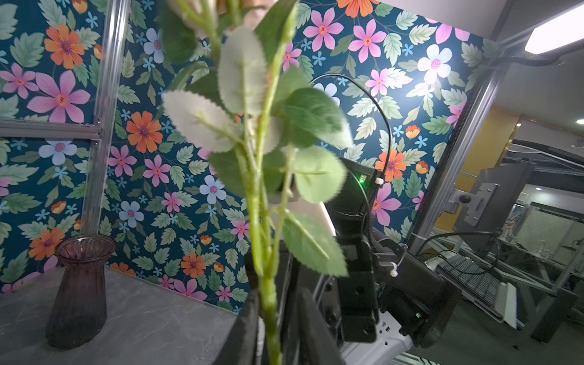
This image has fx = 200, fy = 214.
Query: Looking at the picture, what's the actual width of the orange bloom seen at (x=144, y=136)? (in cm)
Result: It's about 9.9 cm across.
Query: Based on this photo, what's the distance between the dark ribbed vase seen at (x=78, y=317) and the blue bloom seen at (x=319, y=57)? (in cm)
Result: They're about 81.7 cm apart.
